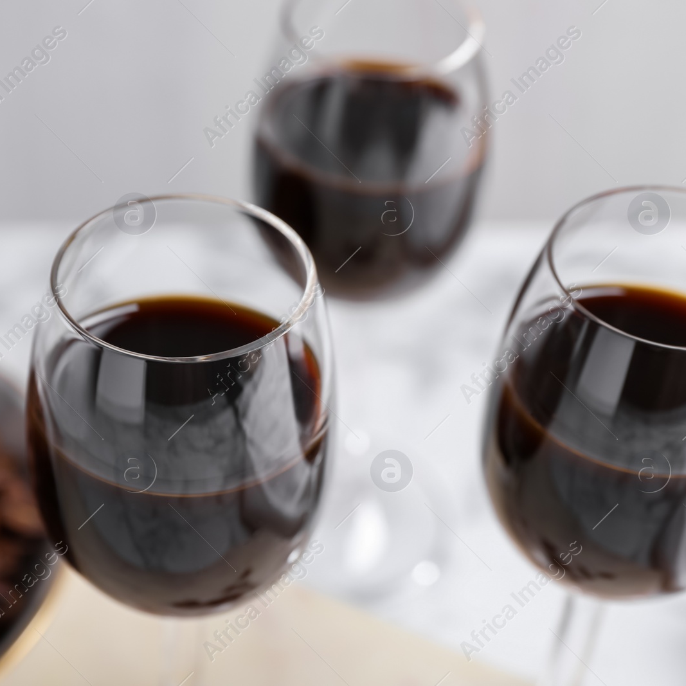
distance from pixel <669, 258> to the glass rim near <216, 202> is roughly 10.7 cm
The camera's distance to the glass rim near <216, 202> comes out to 28.7 cm.
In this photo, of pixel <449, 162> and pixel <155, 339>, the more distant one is pixel <449, 162>.
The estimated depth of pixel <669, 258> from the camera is 33.6 cm.
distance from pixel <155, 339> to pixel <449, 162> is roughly 9.8 cm
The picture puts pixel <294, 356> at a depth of 27.0 cm.
